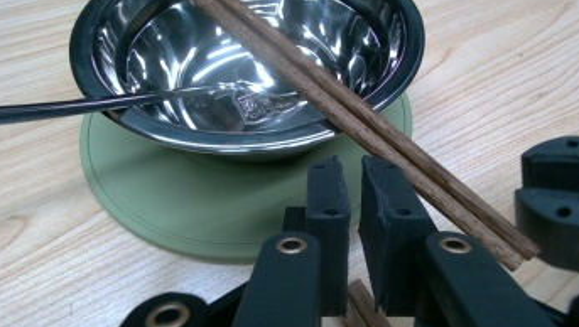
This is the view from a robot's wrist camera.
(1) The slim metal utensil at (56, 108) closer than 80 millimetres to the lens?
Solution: no
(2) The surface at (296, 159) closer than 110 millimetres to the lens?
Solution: no
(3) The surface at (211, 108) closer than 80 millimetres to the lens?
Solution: no
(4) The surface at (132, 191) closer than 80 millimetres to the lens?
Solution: no
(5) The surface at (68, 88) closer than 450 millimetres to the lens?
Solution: yes
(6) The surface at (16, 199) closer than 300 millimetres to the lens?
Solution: yes
